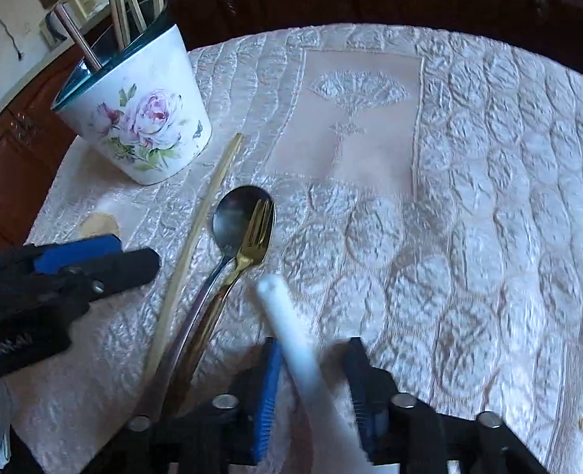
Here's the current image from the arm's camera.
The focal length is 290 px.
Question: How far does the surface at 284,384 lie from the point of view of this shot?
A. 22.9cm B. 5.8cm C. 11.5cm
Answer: C

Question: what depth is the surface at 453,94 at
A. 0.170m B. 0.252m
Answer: A

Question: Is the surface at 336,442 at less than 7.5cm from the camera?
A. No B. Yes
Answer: A

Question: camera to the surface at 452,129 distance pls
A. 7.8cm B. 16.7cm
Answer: B

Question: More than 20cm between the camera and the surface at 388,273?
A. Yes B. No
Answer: B

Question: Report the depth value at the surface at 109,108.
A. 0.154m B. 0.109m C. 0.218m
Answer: A

